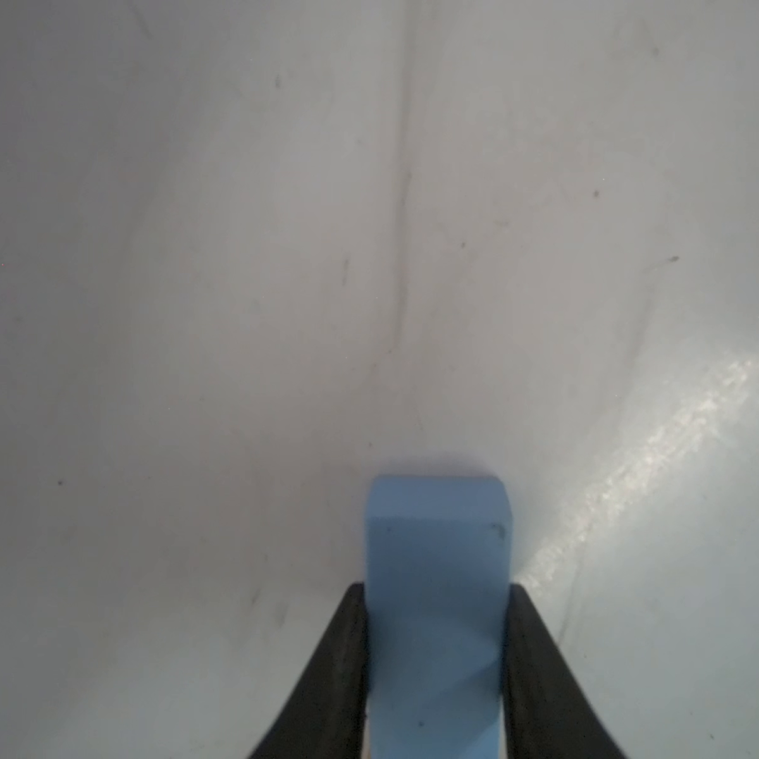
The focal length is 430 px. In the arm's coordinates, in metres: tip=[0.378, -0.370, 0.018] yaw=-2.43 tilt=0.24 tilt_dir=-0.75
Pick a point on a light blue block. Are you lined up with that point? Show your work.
Light blue block: pixel (435, 525)
Spot straight below the gripper: (437, 610)
Offset right in the picture: about 0.000 m
Offset up in the picture: about 0.025 m
Picture right, in the arm's axes = (cos(yaw), sin(yaw)) = (cos(-2.43), sin(-2.43)) = (-0.757, -0.653)
Picture up, in the arm's axes = (-sin(yaw), cos(yaw)) = (0.653, -0.757)
Move = offset right * picture right + offset up * picture up = 0.000 * (-0.757, -0.653) + 0.025 * (0.653, -0.757) = (0.016, -0.019) m
New position = tip + move = (0.378, -0.370) + (0.016, -0.019) = (0.394, -0.389) m
Length of the move = sqrt(0.016^2 + (-0.019)^2) = 0.025 m
Lined up (within 0.02 m)? 0.025 >= 0.02, so no
